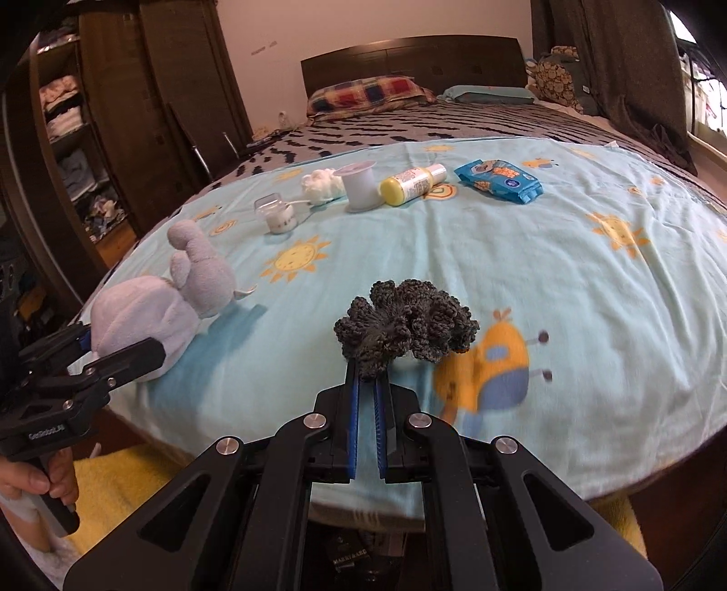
| blue snack wrapper in view | yes |
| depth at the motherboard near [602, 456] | not visible |
| depth of the white crumpled wad near [321, 182] | 30.7 cm |
| dark grey crocheted scrunchie (x, y) | [405, 328] |
| viewer distance to point [219, 266] | 14.8 cm |
| distance from camera to the white plastic cup near [361, 187] | 27.1 cm |
